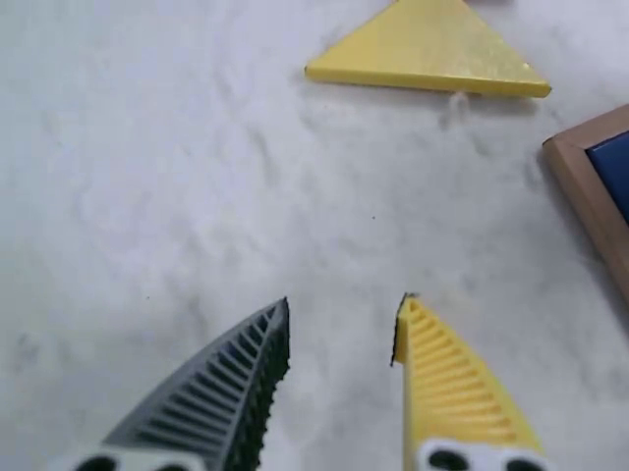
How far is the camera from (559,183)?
0.157 m

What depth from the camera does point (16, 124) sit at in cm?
16.9

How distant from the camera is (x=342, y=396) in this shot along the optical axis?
15.4 centimetres

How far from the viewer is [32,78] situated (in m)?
0.170

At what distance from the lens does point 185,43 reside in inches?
6.56

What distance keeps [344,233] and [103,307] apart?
0.292 ft

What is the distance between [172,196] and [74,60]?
0.066m

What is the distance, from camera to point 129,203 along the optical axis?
0.162 meters

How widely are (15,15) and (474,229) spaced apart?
0.192 m

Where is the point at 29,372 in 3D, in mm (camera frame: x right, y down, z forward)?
(-97, 51, 159)

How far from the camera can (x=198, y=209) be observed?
0.160 metres

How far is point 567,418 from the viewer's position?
0.152 metres

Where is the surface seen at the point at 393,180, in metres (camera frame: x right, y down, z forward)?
(0.032, -0.018, 0.158)

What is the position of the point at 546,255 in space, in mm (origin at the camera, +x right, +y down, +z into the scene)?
(84, 9, 155)

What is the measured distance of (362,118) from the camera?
16.0cm

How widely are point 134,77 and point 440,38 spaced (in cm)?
11.2

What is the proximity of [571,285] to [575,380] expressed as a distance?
0.106ft

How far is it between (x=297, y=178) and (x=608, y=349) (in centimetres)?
12.2
